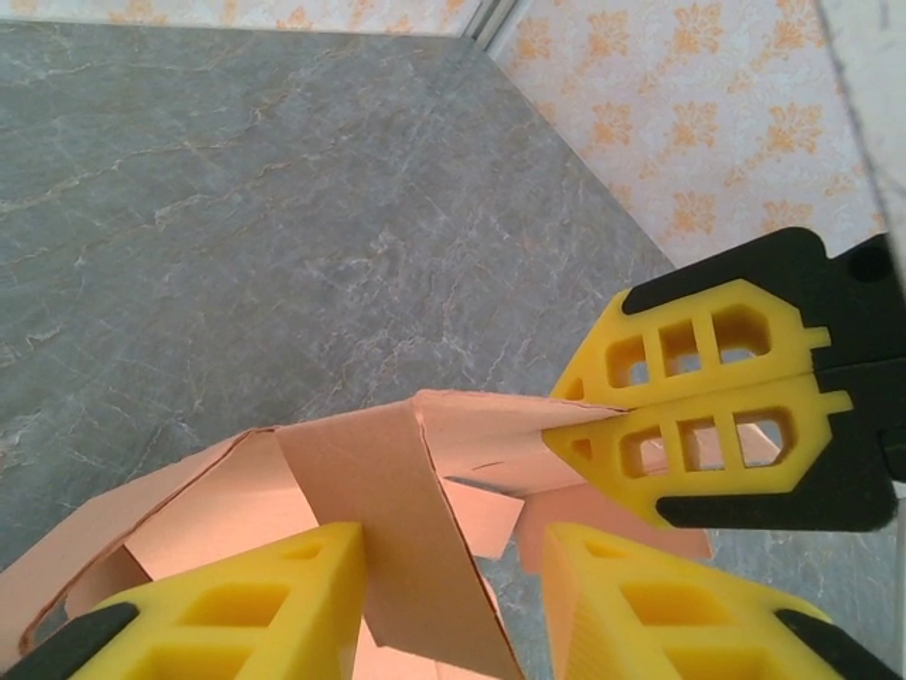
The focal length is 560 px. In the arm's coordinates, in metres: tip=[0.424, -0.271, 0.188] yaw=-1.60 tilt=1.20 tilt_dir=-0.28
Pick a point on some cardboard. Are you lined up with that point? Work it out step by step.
Cardboard: pixel (373, 466)
Where the gripper would land if lowered straight down: (216, 677)
Offset right in the picture: about -0.020 m, after correcting for the viewing angle (in raw pixels, the point is right of the landing spot)
Offset up in the picture: about 0.005 m
Picture right, in the arm's axes = (cos(yaw), sin(yaw)) = (cos(-1.60), sin(-1.60)) = (-0.029, -1.000)
Picture up, in the arm's axes = (-sin(yaw), cos(yaw)) = (1.000, -0.029)
Move = offset right * picture right + offset up * picture up = -0.020 * (-0.029, -1.000) + 0.005 * (1.000, -0.029) = (0.006, 0.020) m
Goal = tip + move = (0.424, -0.271) + (0.006, 0.020) = (0.430, -0.251) m
Distance to move = sqrt(0.006^2 + 0.020^2) = 0.021 m
Lined up (within 0.02 m)? 0.021 >= 0.02, so no
